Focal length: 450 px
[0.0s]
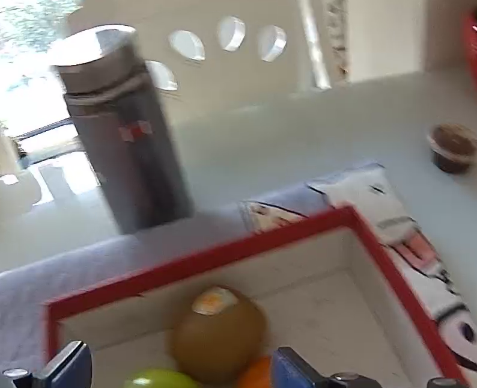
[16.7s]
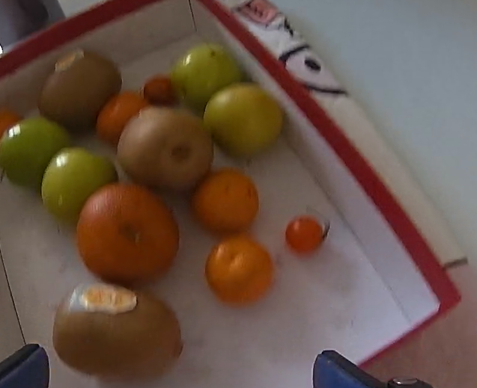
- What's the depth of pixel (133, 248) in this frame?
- 0.221 m.
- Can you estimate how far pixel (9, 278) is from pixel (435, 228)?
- 0.280 m.
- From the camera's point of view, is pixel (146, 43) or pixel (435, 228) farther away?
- Pixel (146, 43).
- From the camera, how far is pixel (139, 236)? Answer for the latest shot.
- 0.222 m.
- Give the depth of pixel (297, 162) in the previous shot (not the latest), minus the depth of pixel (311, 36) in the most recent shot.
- 0.081 m.
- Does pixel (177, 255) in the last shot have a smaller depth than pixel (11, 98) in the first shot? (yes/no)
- Yes.
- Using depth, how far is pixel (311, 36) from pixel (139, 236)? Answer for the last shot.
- 0.262 m.
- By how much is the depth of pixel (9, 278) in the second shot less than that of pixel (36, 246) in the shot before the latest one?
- 0.168 m.
